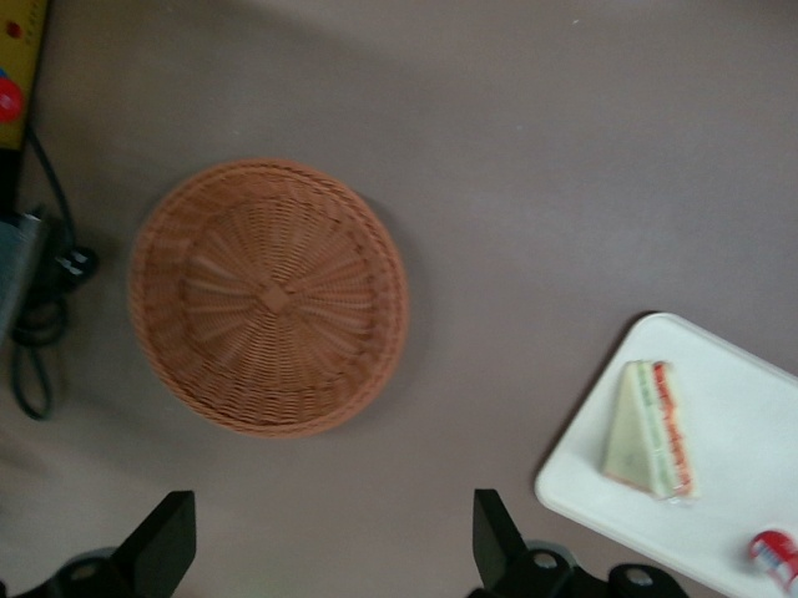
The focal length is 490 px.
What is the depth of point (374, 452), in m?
0.58
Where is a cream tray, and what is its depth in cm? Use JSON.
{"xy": [736, 485], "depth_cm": 55.7}
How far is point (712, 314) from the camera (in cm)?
52.3
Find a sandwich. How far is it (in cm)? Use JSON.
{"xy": [650, 430], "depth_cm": 49.7}
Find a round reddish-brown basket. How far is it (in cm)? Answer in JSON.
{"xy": [268, 295], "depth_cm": 53.2}
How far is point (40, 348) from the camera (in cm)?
57.8
